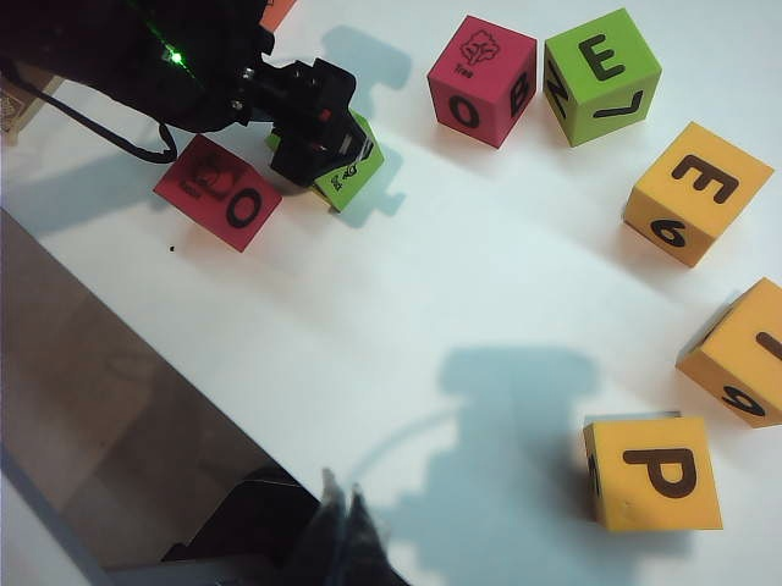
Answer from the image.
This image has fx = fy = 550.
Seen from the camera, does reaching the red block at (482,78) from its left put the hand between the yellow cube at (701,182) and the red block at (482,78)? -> no
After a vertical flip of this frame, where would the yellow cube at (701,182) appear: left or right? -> right
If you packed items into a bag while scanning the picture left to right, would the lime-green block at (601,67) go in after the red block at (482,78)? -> yes
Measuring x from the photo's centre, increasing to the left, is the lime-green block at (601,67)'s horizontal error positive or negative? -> negative
